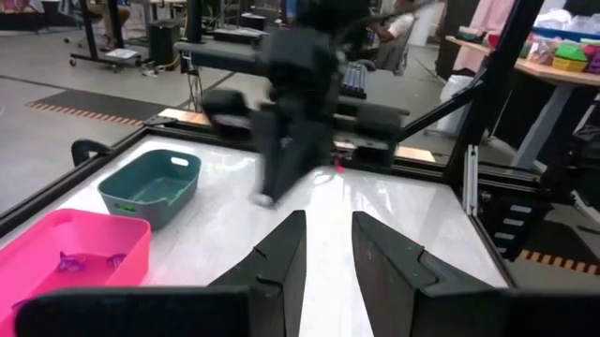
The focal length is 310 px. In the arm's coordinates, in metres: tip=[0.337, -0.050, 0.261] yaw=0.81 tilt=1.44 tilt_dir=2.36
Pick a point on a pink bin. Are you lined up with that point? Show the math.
Pink bin: pixel (82, 248)
Where the gripper would land, going straight down: below the image
Gap right in the image ≈ -0.263 m
Gap up in the image ≈ 0.214 m
Image right, in the arm's axes = (cos(yaw), sin(yaw)) = (cos(0.81), sin(0.81)) = (0.689, 0.724)
Image up, in the arm's axes = (-sin(yaw), cos(yaw)) = (-0.724, 0.689)
Move = gap right × image right + gap up × image up = -0.263 × (0.689, 0.724) + 0.214 × (-0.724, 0.689) = (-0.336, -0.043) m
Goal = tip + move = (0.337, -0.050) + (-0.336, -0.043) = (0.001, -0.093) m
Length of the move = √((-0.336)² + (-0.043)²) = 0.339 m
Lined up (within 0.02 m)? 0.339 ≥ 0.02, so no
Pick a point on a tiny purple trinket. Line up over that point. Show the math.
Tiny purple trinket: pixel (71, 263)
Where the gripper would land, going straight down: below the image
Gap right in the image ≈ -0.261 m
Gap up in the image ≈ 0.190 m
Image right, in the arm's axes = (cos(yaw), sin(yaw)) = (cos(0.81), sin(0.81)) = (0.689, 0.724)
Image up, in the arm's axes = (-sin(yaw), cos(yaw)) = (-0.724, 0.689)
Move = gap right × image right + gap up × image up = -0.261 × (0.689, 0.724) + 0.190 × (-0.724, 0.689) = (-0.317, -0.058) m
Goal = tip + move = (0.337, -0.050) + (-0.317, -0.058) = (0.020, -0.108) m
Length of the move = √((-0.317)² + (-0.058)²) = 0.322 m
Lined up before moving (within 0.02 m)? 0.322 ≥ 0.02, so no
